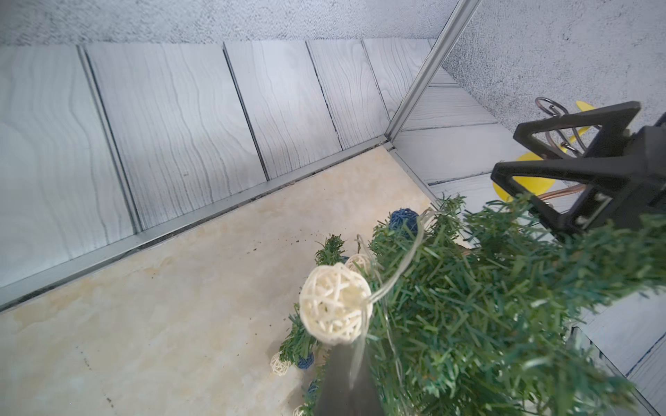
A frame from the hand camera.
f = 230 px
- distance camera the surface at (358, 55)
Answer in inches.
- 16.7 in
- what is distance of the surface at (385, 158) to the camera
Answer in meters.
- 0.678 m
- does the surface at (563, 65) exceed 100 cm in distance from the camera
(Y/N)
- N
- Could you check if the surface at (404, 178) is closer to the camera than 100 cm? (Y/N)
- Y
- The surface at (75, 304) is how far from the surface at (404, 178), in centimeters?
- 67.6 cm
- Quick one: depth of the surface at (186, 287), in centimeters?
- 35.3 cm
